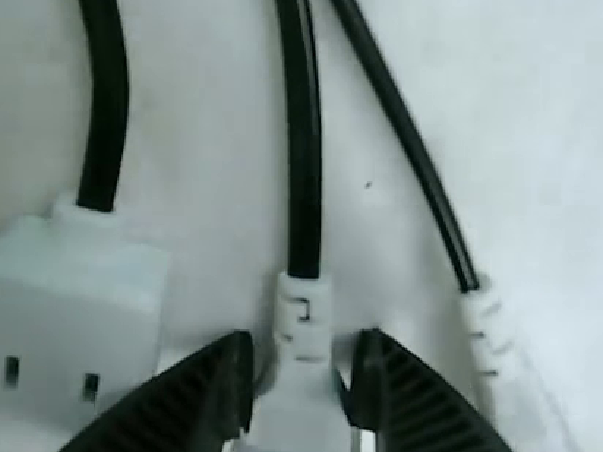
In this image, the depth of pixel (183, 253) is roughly 0.106 m.
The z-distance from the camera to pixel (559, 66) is 0.089 m.
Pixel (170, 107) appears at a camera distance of 0.093 m.
